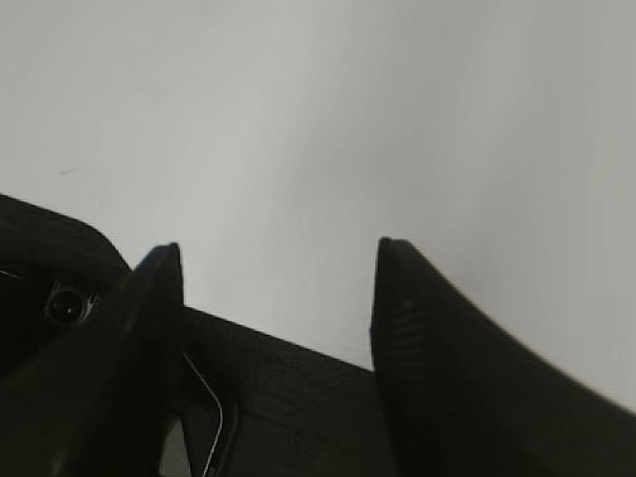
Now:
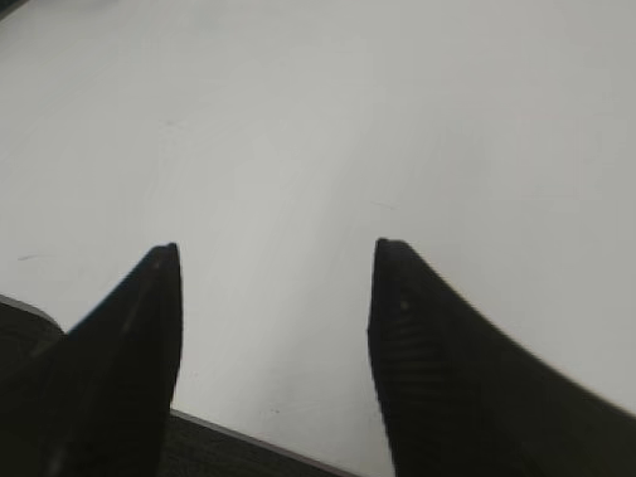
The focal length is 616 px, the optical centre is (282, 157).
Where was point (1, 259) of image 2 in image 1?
[42, 178]
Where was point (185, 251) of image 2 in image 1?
[225, 169]
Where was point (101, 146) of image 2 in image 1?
[127, 44]
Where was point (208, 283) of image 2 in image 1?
[249, 205]
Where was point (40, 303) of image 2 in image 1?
[87, 224]
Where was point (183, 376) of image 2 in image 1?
[229, 298]
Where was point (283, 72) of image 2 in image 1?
out of view
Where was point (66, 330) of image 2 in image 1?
[114, 251]
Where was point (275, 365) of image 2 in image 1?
[316, 289]
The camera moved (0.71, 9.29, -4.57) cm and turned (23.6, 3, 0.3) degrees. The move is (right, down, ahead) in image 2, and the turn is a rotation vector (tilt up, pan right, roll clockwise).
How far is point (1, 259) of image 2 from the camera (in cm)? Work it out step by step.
In image 1: (42, 178)
Lens distortion: small
Without the rotation = (42, 178) rotated by (-23.6, -3, -0.3) degrees = (-24, 457)
Disparity in y = 457 - 259 = 198 px
Pixels from centre = 457 - 157 = 300 px
Depth = (focal length · move down - pixels from centre · move ahead) / disparity = (616 · 9.29 - 300 · (-4.57)) / 198 = (5722.64 - (-1371)) / 198 = 7093.64 / 198 = 35.8 cm
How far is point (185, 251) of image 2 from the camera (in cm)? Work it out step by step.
In image 1: (225, 169)
Lens distortion: small
Without the rotation = (225, 169) rotated by (-23.6, -3, -0.3) degrees = (185, 442)
Disparity in y = 442 - 251 = 191 px
Pixels from centre = 442 - 157 = 285 px
Depth = (focal length · move down - pixels from centre · move ahead) / disparity = (616 · 9.29 - 285 · (-4.57)) / 191 = (5722.64 - (-1302.45)) / 191 = 7025.09 / 191 = 36.8 cm
